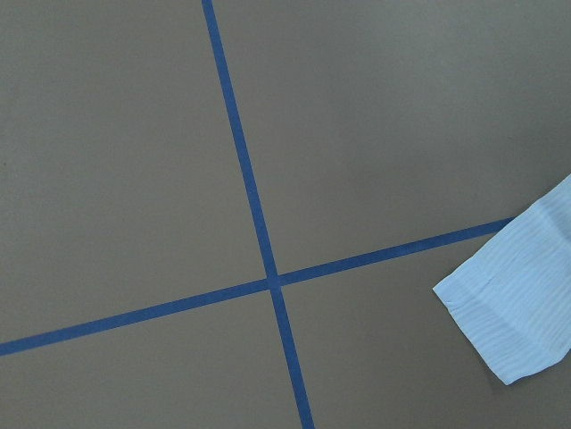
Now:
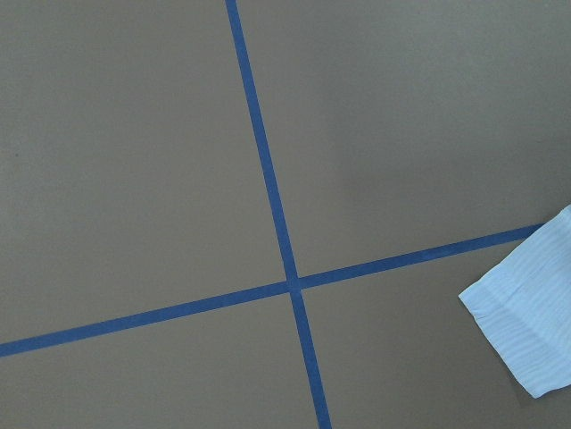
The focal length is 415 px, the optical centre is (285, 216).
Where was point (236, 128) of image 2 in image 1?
[216, 132]
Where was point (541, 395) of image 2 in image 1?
[512, 382]
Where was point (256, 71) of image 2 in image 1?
[234, 77]
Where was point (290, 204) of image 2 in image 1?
[269, 204]
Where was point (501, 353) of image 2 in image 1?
[474, 343]
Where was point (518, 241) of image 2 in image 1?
[491, 235]
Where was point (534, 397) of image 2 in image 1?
[506, 384]
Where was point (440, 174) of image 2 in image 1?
[414, 172]
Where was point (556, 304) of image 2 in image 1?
[527, 294]
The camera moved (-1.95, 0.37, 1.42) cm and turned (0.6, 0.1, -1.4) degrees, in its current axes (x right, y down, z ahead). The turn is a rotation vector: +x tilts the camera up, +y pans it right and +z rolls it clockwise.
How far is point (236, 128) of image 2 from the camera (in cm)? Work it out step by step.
Same point in image 1: (216, 132)
Lens distortion: small
With the camera's turn undone = (216, 132) rotated by (-0.6, -0.1, 1.4) degrees = (217, 135)
Shift in x = 217 - 236 = -19 px
Pixels from centre = 217 - 285 = -68 px
Depth = (focal length * move right - pixels from centre * move ahead) / shift = (415 * (-1.95) - (-68) * 1.42) / (-19) = (-809.25 - (-96.56)) / (-19) = -712.69 / (-19) = 37.5 cm
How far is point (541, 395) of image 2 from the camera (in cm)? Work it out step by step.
Same point in image 1: (512, 382)
Lens distortion: small
With the camera's turn undone = (512, 382) rotated by (-0.6, -0.1, 1.4) degrees = (508, 392)
Shift in x = 508 - 541 = -33 px
Pixels from centre = 508 - 285 = 223 px
Depth = (focal length * move right - pixels from centre * move ahead) / shift = (415 * (-1.95) - 223 * 1.42) / (-33) = (-809.25 - 316.66) / (-33) = -1125.91 / (-33) = 34.1 cm
